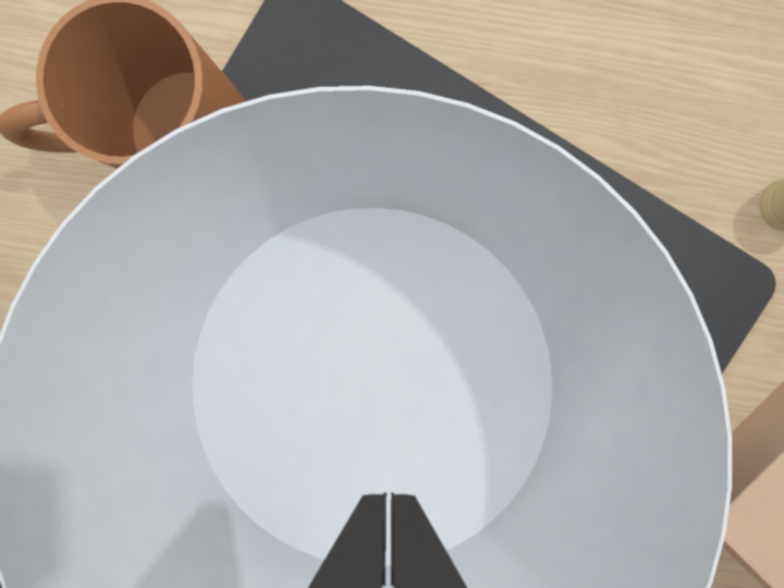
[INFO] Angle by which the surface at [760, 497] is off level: 0 deg
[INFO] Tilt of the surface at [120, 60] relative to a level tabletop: 90 deg
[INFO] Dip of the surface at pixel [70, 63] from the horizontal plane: 90 deg
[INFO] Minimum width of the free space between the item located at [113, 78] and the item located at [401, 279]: 2.3 cm
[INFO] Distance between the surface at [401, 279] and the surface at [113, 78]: 17.6 cm
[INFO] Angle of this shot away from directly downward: 2 deg
